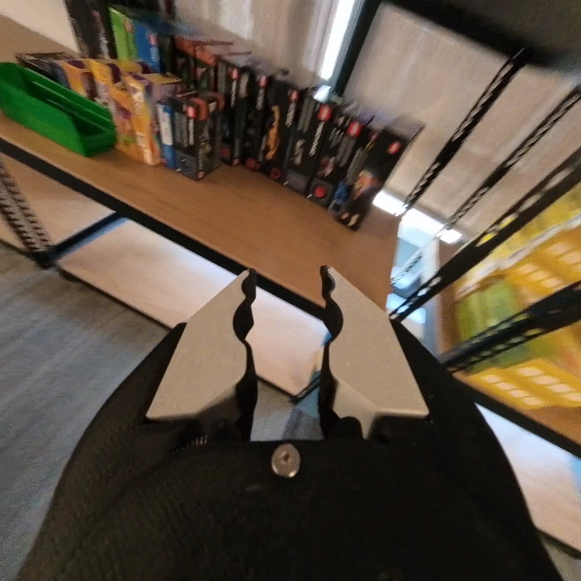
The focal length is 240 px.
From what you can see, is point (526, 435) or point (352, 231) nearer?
point (352, 231)

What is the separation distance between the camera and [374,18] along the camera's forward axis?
72.9 centimetres

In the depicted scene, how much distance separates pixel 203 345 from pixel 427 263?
96.8cm

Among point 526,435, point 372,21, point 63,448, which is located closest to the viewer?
point 372,21

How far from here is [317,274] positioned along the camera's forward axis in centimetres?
63.2

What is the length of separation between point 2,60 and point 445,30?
4.540ft

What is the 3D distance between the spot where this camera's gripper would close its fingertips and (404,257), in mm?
1025

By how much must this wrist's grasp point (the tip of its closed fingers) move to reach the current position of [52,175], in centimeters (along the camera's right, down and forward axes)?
(-62.4, -28.9, 48.9)

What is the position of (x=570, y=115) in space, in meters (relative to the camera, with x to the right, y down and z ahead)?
(0.754, -0.471, 0.656)

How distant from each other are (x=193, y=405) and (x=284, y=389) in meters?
1.018

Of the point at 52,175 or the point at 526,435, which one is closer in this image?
the point at 52,175

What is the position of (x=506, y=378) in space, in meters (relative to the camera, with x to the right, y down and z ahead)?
(0.458, 0.186, 0.518)

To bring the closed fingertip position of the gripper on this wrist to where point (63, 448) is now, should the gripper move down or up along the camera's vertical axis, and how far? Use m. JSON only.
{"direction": "down", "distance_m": 0.522}

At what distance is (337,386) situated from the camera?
0.229 ft

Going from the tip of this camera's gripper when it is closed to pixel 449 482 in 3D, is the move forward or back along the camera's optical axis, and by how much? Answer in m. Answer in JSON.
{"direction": "back", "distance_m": 0.105}

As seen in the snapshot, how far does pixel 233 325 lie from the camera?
92mm

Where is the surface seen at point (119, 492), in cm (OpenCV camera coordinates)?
(-3.3, 3.9, 4.7)

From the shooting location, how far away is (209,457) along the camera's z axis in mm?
51

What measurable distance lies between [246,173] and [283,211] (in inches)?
8.25

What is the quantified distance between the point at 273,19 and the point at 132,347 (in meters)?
1.273

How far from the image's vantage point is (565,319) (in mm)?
381

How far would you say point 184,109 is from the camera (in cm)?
58.8

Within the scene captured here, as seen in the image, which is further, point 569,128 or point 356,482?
point 569,128

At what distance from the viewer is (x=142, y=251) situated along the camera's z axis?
121.1 cm

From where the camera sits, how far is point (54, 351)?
3.062 ft

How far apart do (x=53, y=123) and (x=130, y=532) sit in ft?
2.991

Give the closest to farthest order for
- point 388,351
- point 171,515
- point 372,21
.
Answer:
point 171,515 → point 388,351 → point 372,21
